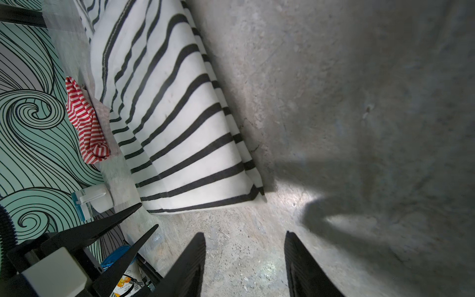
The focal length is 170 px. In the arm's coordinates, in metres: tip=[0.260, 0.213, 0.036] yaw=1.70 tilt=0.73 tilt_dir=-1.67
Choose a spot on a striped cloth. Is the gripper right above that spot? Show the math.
Striped cloth: at (175, 130)
Going straight down, the gripper lands at: (269, 213)
Error right in the picture ≈ -0.069 m
Error up in the picture ≈ 0.049 m
Picture right, in the arm's axes = (cos(yaw), sin(yaw)) = (cos(1.70), sin(1.70)) = (-0.129, 0.992)
Picture up, in the arm's axes = (-sin(yaw), cos(yaw)) = (-0.992, -0.129)
Move = error right × picture right + error up × picture up = -0.069 × (-0.129, 0.992) + 0.049 × (-0.992, -0.129) = (-0.040, -0.075) m
Goal = tip + move = (0.260, 0.213) + (-0.040, -0.075) = (0.220, 0.138) m
Length of the move = √((-0.040)² + (-0.075)²) = 0.085 m
Lined up (within 0.02 m)? 0.085 ≥ 0.02, so no
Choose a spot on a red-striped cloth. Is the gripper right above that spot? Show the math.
Red-striped cloth: at (94, 150)
Going straight down, the gripper lands at: (269, 213)
Error right in the picture ≈ -0.424 m
Error up in the picture ≈ -0.044 m, after correcting for the viewing angle (in raw pixels, the point is above the landing spot)
Picture right, in the arm's axes = (cos(yaw), sin(yaw)) = (cos(1.70), sin(1.70)) = (-0.129, 0.992)
Picture up, in the arm's axes = (-sin(yaw), cos(yaw)) = (-0.992, -0.129)
Move = error right × picture right + error up × picture up = -0.424 × (-0.129, 0.992) + (-0.044) × (-0.992, -0.129) = (0.098, -0.415) m
Goal = tip + move = (0.260, 0.213) + (0.098, -0.415) = (0.358, -0.202) m
Length of the move = √(0.098² + (-0.415)²) = 0.426 m
Lined up (within 0.02 m)? 0.426 ≥ 0.02, so no
